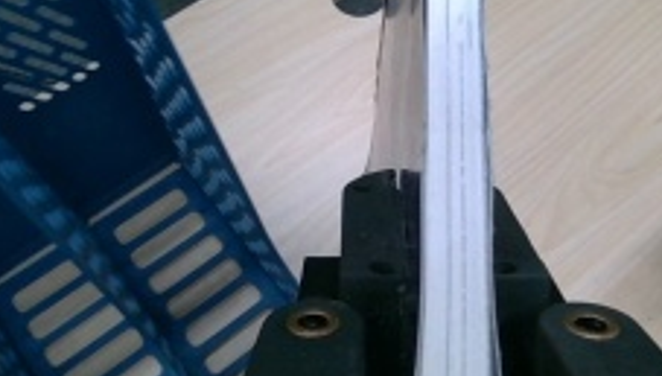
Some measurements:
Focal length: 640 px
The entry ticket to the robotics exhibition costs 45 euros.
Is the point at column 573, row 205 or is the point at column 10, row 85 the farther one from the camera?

the point at column 573, row 205

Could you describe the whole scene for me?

A black gripper reaches in from the bottom of the view, with a thin white object standing upright between its jaws. A blue plastic container with slotted openings is on the left. Behind them is a pale surface with a wood-grain pattern.

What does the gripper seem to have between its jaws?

A thin, upright white object

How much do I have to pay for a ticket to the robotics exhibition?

The ticket costs 45 euros.

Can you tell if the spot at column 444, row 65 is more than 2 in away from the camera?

yep

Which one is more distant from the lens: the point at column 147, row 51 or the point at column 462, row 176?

the point at column 147, row 51

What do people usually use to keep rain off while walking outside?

An umbrella

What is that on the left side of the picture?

A blue slotted plastic basket

